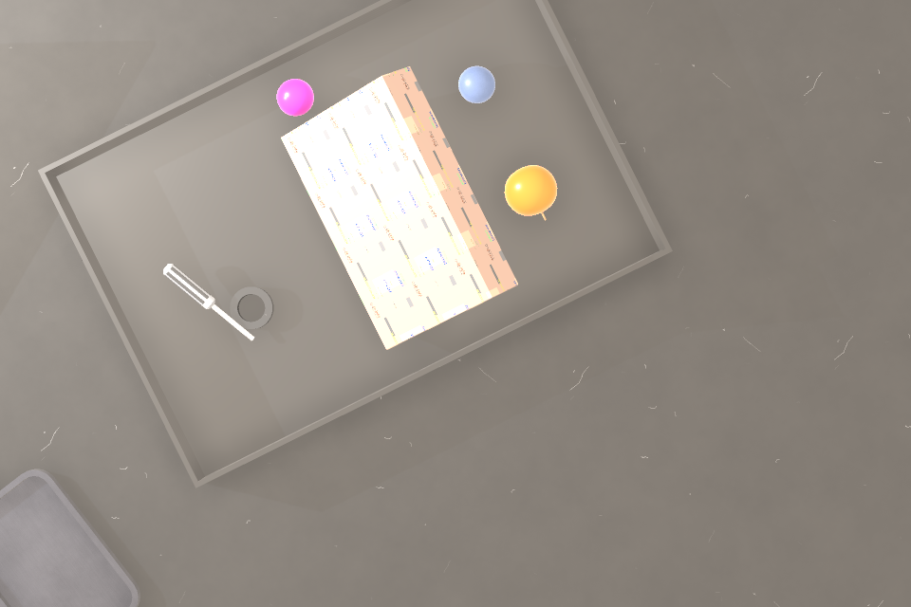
Can you estimate how far the screwdriver near column 198, row 294 is from the box near column 399, row 208? [m] Digits only.
0.26
Teleop here, how wide is the roll of tape near column 237, row 301 so I can set the jaws? [m] Digits only.
0.05
Do you know how wide the ball near column 295, row 97 is? [m] Digits only.
0.04
Length of the box near column 399, row 208 (longest side)? [m] Digits only.
0.27
Find the distance between the ball near column 295, row 97 and the camera. [m] Digits only.
2.50
Quick one: depth of the box near column 399, row 208? [m] Digits only.
2.43
